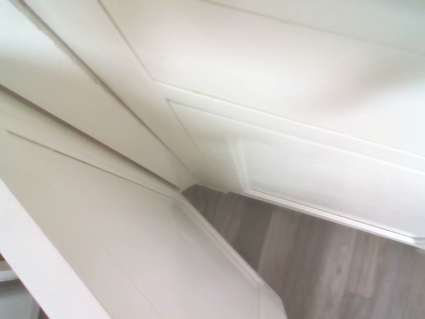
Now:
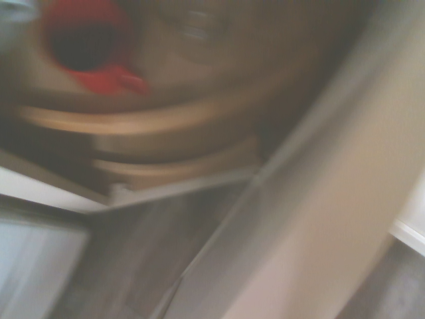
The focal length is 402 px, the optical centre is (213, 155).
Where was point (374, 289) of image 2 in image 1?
[315, 263]
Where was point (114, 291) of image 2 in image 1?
out of view
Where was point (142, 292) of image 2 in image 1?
out of view
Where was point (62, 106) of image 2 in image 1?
out of view
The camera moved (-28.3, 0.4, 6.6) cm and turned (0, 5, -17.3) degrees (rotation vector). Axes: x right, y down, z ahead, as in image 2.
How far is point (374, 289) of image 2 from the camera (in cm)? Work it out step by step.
Same point in image 1: (315, 263)
Lens distortion: small
Corrected for the turn = (315, 263) rotated by (0, -5, 17.3) degrees = (243, 281)
Disparity in x = 243 − 374 = -131 px
Pixels from centre = 243 − 213 = 30 px
Depth = (focal length × move right − pixels from centre × move ahead) ÷ disparity = (402 × (-28.3) − 30 × 6.6) ÷ (-131) = (-11376.6 − 198) ÷ (-131) = -11574.6 ÷ (-131) = 88.4 cm
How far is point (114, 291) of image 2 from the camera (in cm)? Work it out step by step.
Same point in image 1: out of view, so can't triangulate
Depth by eye ≈ 92.7 cm
